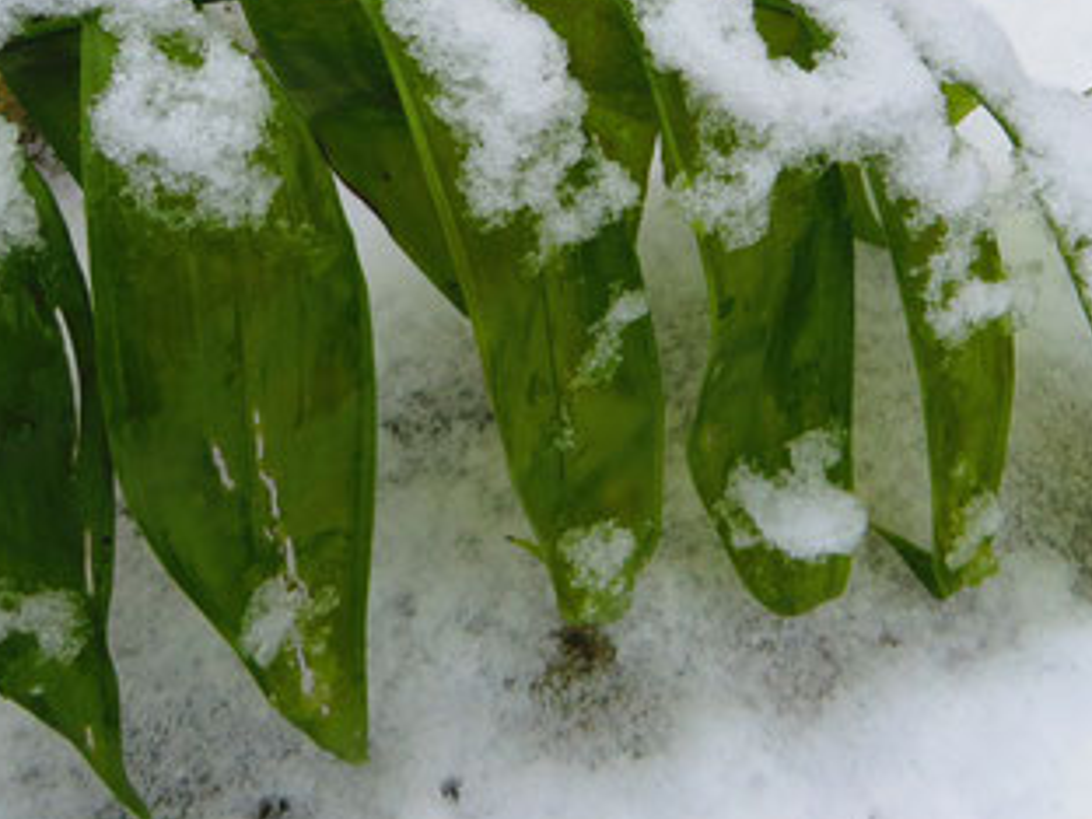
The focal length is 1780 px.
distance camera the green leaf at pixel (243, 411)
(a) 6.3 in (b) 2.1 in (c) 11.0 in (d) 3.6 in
c
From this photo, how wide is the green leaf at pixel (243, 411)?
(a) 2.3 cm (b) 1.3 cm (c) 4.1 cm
c
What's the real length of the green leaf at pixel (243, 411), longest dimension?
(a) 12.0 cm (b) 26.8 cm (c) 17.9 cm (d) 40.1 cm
a
